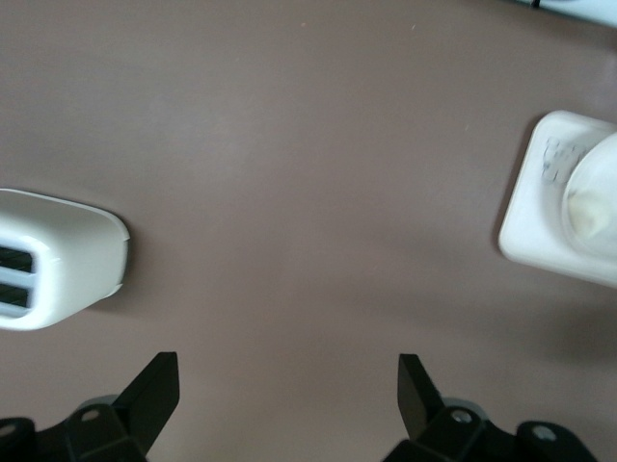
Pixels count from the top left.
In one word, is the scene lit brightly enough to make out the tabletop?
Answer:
Yes
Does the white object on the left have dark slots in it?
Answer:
Yes, it does
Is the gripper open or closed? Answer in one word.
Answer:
Open
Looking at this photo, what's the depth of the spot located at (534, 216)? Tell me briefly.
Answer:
About 22.0 inches from the camera.
